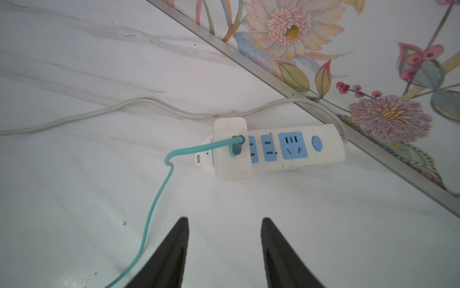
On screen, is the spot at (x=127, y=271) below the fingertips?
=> Yes.
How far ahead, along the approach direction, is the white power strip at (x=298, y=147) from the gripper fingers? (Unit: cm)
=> To be level with the white power strip at (x=298, y=147), the gripper must still advance 11.7 cm.
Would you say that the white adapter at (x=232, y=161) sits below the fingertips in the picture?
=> No.
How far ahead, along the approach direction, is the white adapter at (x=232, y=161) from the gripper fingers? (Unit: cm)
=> To be level with the white adapter at (x=232, y=161), the gripper must still advance 5.0 cm.
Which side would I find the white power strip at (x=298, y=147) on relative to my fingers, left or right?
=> Relative to the end effector, the white power strip at (x=298, y=147) falls on the right.
